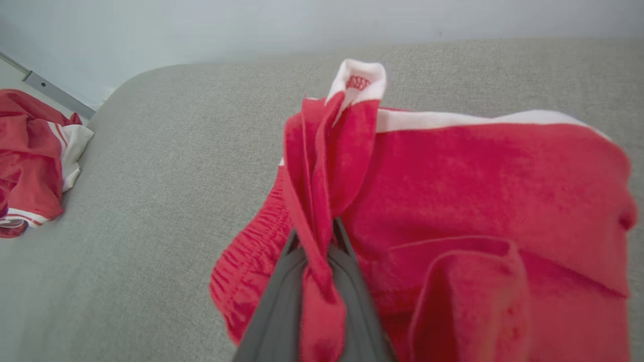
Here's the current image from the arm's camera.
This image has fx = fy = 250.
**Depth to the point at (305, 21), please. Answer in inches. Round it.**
16 inches

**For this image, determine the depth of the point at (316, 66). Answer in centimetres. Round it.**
26 centimetres

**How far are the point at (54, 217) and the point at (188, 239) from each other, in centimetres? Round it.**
24 centimetres

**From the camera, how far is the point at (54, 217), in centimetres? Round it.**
29 centimetres

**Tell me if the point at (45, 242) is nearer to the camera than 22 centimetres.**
no

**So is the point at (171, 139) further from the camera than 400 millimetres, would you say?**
no

